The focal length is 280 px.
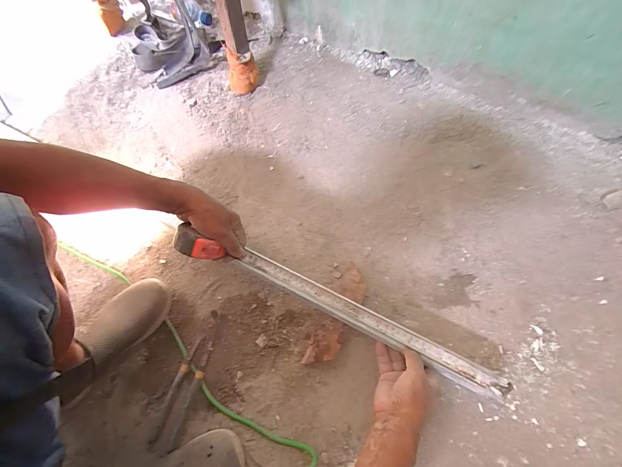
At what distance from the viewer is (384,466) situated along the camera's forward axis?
0.308 m

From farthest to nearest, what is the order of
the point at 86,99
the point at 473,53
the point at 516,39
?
1. the point at 86,99
2. the point at 473,53
3. the point at 516,39

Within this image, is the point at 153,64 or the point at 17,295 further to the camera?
the point at 153,64

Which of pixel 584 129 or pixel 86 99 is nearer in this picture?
pixel 584 129

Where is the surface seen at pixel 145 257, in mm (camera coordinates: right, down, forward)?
(-346, 49, 590)

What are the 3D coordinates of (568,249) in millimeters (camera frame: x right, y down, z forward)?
(507, 32, 556)

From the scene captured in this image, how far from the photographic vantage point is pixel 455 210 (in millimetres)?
603

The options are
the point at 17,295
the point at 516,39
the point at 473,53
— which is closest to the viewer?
the point at 17,295

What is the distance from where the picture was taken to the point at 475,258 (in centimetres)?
55.9

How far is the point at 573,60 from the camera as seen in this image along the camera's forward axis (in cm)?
54.1

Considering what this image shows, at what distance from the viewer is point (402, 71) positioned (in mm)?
727

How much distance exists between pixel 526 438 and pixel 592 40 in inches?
27.14

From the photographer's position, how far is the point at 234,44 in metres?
0.644

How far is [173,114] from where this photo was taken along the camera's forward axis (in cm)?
72.4

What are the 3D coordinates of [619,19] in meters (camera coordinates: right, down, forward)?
(0.506, -0.350, 0.465)

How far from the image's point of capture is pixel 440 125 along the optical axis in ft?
2.223

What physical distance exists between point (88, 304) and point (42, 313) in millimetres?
365

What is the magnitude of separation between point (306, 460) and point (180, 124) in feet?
2.481

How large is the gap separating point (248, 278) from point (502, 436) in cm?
50.4

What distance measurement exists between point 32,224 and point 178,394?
0.373 meters

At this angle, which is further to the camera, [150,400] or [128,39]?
[128,39]

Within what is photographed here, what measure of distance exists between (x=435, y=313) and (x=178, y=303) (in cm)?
49.0

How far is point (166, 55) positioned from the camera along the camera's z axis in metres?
0.758
